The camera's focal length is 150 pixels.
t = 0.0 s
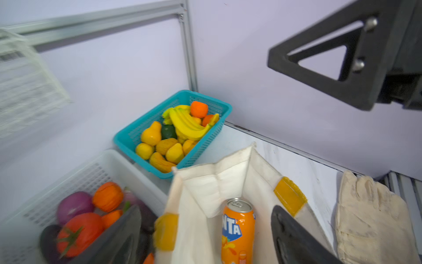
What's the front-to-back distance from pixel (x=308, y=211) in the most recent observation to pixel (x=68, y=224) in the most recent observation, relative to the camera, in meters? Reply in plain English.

Depth difference is 0.126 m.

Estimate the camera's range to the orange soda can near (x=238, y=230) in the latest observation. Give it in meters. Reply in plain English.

That's 0.277 m.

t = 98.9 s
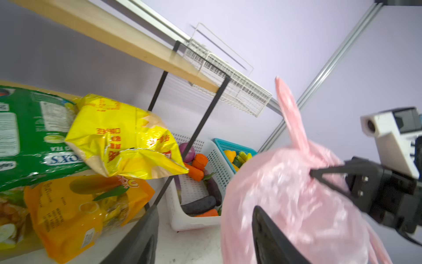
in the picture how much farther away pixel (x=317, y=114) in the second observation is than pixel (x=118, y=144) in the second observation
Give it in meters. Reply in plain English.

That's about 0.533 m.

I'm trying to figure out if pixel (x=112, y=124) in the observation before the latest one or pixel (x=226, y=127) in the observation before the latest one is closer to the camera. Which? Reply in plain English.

Pixel (x=112, y=124) in the observation before the latest one, by the look of it.

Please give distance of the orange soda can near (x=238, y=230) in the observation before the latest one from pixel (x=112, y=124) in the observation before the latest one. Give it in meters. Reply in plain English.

~0.442 m

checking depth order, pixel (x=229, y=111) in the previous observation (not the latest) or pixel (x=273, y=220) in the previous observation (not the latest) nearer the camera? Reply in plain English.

Should be pixel (x=273, y=220) in the previous observation (not the latest).

